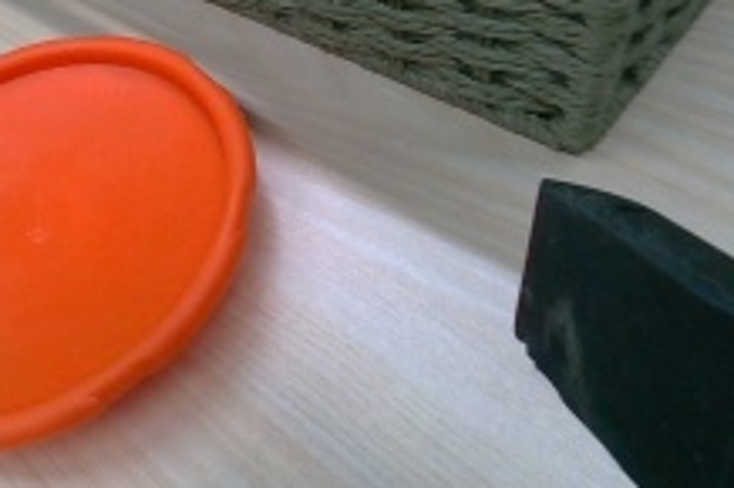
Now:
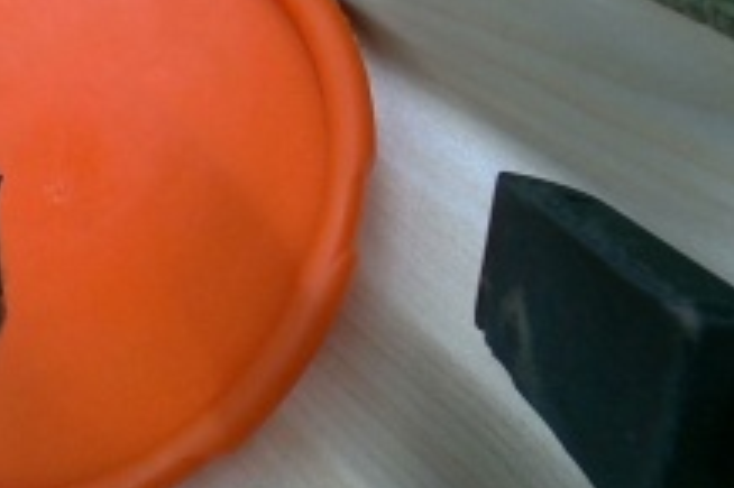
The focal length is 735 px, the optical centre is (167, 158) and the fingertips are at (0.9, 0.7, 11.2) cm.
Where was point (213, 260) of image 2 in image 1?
[149, 265]
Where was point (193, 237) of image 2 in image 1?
[135, 253]
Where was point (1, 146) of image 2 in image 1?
out of view
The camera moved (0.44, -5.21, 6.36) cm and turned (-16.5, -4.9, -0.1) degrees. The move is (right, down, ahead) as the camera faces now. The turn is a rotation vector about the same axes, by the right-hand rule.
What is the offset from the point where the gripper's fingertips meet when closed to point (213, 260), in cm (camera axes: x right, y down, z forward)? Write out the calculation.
Match in image 1: (149, 265)
Lens distortion: small
Without the rotation = (149, 265) rotated by (16.5, 4.9, 0.1) degrees = (212, 52)
Shift in y = 52 − 260 = -208 px
Pixels from centre = 52 − 158 = -106 px
Depth = (focal length × move down − pixels from centre × move ahead) ÷ shift = (735 × (-5.21) − (-106) × 6.36) ÷ (-208) = (-3829.35 − (-674.16)) ÷ (-208) = -3155.19 ÷ (-208) = 15.2 cm
Right of the camera = (x − centre x) × depth ÷ focal length = (213 − 167) × 15.2 ÷ 735 = 1.0 cm
Down from the camera = (y − centre y) × depth ÷ focal length = (260 − 158) × 15.2 ÷ 735 = 2.1 cm
Offset = (right, down, depth) − fingertips = (1.0, 2.1, 15.2) − (0.9, 0.7, 11.2) = (0.1, 1.4, 4.0) cm
Would the fingertips close on that exact spot? no
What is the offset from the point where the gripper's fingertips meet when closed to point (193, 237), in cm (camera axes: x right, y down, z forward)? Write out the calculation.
Match in image 1: (135, 253)
Lens distortion: small
Without the rotation = (135, 253) rotated by (16.5, 4.9, 0.1) degrees = (198, 40)
Shift in y = 40 − 237 = -197 px
Pixels from centre = 40 − 158 = -118 px
Depth = (focal length × move down − pixels from centre × move ahead) ÷ shift = (735 × (-5.21) − (-118) × 6.36) ÷ (-197) = (-3829.35 − (-750.48)) ÷ (-197) = -3078.87 ÷ (-197) = 15.6 cm
Right of the camera = (x − centre x) × depth ÷ focal length = (193 − 167) × 15.6 ÷ 735 = 0.6 cm
Down from the camera = (y − centre y) × depth ÷ focal length = (237 − 158) × 15.6 ÷ 735 = 1.7 cm
Offset = (right, down, depth) − fingertips = (0.6, 1.7, 15.6) − (0.9, 0.7, 11.2) = (-0.3, 1.0, 4.4) cm
Would the fingertips close on that exact spot? no
